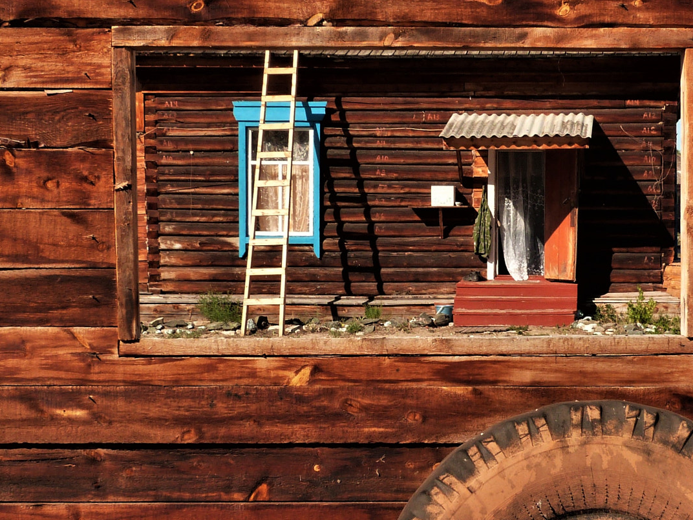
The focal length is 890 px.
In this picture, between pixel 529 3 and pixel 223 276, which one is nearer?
pixel 529 3

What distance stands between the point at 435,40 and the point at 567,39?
0.47 m

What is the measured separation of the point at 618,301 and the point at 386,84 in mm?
3178

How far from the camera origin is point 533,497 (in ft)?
9.44

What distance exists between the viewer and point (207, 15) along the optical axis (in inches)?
129

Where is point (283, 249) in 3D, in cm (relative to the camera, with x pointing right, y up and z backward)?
(-41, 6, -607)

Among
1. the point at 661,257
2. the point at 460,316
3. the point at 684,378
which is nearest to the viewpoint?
the point at 684,378

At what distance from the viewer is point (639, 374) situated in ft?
10.2

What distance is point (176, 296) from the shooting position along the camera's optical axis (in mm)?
9162

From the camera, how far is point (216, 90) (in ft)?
30.1

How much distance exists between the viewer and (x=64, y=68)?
3337 millimetres

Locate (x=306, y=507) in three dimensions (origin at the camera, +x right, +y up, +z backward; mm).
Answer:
(-145, -909, -3266)

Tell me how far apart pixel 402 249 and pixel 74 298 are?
6048 millimetres

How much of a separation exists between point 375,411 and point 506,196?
18.3ft

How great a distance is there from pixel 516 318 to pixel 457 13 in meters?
4.55

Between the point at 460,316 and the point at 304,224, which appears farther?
the point at 304,224

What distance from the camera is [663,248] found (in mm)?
8899

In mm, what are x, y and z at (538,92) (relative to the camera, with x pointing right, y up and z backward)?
(1900, 1654, -8721)

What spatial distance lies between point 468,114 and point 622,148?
1677 mm

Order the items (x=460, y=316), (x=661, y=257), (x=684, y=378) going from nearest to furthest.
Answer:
(x=684, y=378), (x=460, y=316), (x=661, y=257)

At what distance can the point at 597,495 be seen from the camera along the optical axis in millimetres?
2854

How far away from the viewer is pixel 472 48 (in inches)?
124
